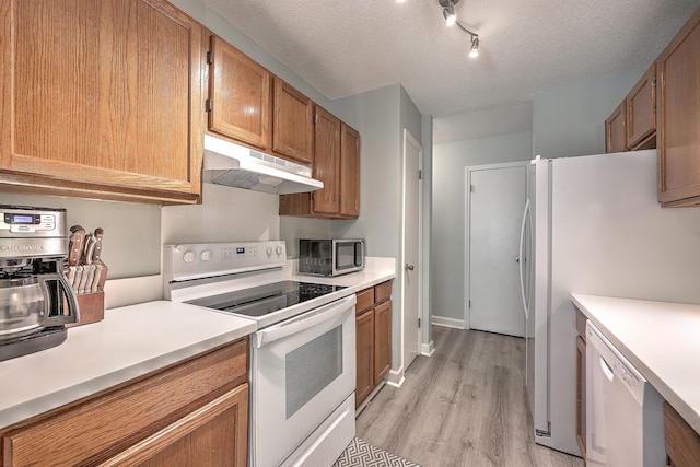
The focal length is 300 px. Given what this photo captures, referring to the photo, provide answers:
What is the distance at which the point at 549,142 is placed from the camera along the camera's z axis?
8.28 feet

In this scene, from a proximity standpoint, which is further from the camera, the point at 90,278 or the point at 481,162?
the point at 481,162

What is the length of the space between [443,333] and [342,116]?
8.98 ft

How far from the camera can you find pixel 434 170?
409cm

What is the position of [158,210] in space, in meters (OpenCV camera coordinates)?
(-0.91, -0.11, 1.44)

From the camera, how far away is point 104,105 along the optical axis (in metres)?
0.99

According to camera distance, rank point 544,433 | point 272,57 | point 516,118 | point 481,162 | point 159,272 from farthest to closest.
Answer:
1. point 481,162
2. point 516,118
3. point 272,57
4. point 544,433
5. point 159,272

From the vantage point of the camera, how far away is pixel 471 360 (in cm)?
288

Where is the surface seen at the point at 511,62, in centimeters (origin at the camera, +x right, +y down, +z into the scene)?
(114, -121, 215)

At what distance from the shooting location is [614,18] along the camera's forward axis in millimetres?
1687

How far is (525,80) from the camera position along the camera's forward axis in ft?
7.86

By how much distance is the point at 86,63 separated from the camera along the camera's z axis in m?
0.95

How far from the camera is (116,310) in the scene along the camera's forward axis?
4.08ft

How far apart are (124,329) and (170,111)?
2.68 ft

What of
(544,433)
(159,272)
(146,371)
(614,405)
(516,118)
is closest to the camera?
(146,371)

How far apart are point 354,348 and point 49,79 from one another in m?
1.69

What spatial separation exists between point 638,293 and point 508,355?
1.68 metres

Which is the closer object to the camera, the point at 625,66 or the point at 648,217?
the point at 648,217

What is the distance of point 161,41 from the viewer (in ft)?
3.79

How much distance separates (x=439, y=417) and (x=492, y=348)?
1.50 meters

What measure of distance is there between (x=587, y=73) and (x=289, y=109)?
2.25 m

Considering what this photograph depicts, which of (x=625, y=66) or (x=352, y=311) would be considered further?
(x=625, y=66)

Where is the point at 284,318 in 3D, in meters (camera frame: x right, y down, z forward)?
(-0.27, 0.36, 1.27)
